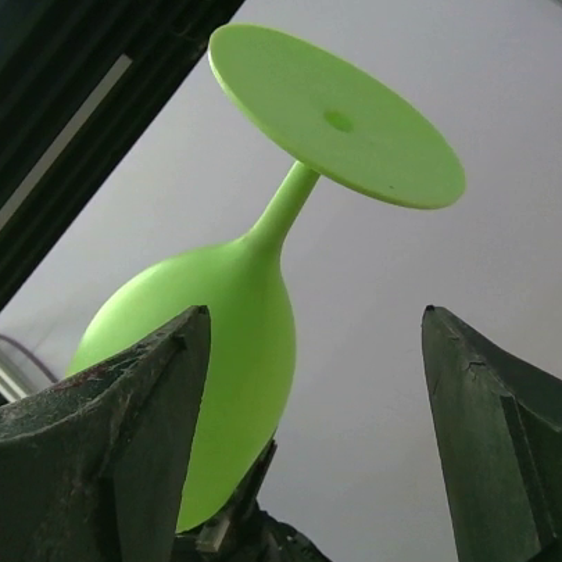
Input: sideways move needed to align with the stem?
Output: Left by 0.5 inches.
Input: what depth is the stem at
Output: 6.4 inches.
